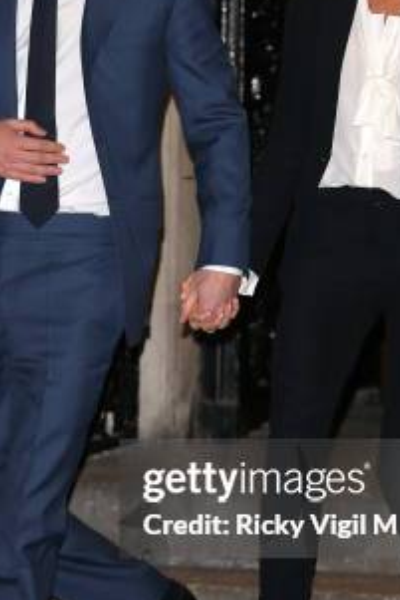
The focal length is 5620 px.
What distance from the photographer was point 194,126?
1280 centimetres

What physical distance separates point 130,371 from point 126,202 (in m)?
4.27

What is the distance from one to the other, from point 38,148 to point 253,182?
28.3 inches

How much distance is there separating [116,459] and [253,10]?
1.73 meters

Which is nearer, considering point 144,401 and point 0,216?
point 0,216

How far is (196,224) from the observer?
1709 centimetres

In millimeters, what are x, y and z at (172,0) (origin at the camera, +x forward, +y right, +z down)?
(12859, -64, -683)

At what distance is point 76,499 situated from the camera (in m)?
15.5

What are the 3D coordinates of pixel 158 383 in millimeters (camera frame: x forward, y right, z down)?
(17047, -127, 254)

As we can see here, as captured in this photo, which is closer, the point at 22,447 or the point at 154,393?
the point at 22,447

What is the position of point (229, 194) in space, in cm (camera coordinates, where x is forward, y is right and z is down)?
(1272, 7, -24)

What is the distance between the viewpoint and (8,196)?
12.7 m

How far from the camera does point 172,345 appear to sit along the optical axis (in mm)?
16985

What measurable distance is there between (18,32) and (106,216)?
497 mm

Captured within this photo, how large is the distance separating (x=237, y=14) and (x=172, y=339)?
1.07m

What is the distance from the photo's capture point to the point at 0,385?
42.5 feet

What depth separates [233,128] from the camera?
12773mm

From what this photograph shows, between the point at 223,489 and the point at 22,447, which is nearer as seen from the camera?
the point at 22,447

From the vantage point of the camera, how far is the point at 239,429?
57.2 ft

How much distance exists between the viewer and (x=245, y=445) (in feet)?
56.4

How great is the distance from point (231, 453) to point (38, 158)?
4.43 m
